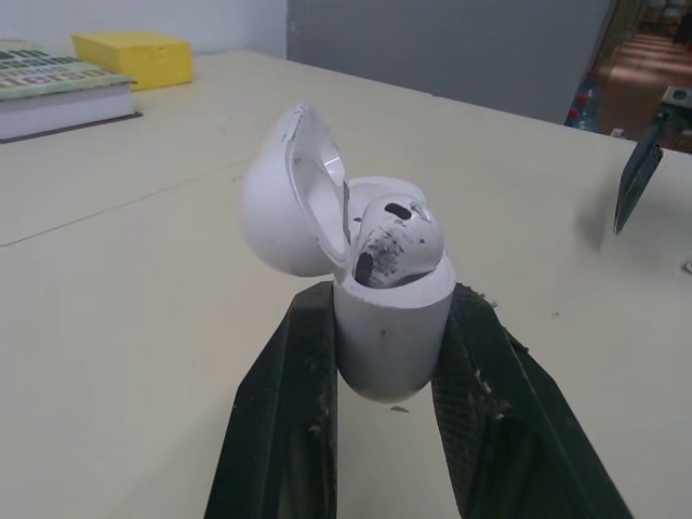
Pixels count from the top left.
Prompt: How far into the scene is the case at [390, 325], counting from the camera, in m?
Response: about 0.067 m

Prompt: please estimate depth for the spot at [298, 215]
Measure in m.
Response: about 0.064 m

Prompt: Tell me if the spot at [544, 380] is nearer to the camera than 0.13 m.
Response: yes

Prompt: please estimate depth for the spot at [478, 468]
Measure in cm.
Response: about 6.4 cm

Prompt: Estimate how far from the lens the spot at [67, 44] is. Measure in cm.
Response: about 57.8 cm

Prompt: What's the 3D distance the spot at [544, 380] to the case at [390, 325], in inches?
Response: about 1.0 in

